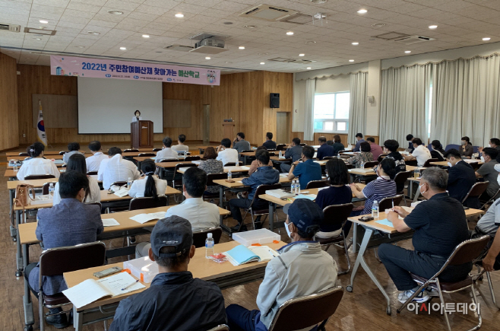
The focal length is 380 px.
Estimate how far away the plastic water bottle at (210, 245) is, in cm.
276.0
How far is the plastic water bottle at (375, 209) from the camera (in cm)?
389.0
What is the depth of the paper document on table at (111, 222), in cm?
353.1
